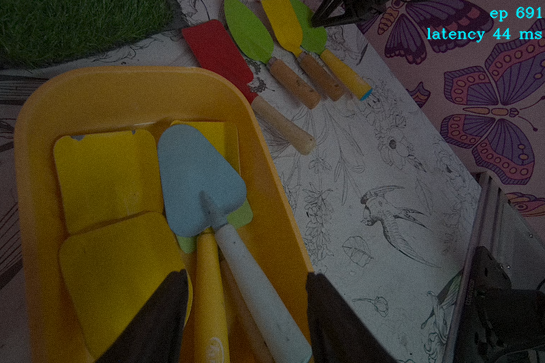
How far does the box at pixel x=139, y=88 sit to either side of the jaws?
Left by 89 mm.
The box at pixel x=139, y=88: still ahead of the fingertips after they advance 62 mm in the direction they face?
Yes.
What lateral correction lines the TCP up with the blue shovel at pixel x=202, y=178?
Left by 41 mm.
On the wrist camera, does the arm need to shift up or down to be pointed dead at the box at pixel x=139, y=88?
Up.
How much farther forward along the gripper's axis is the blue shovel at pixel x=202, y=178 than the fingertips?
116 mm.
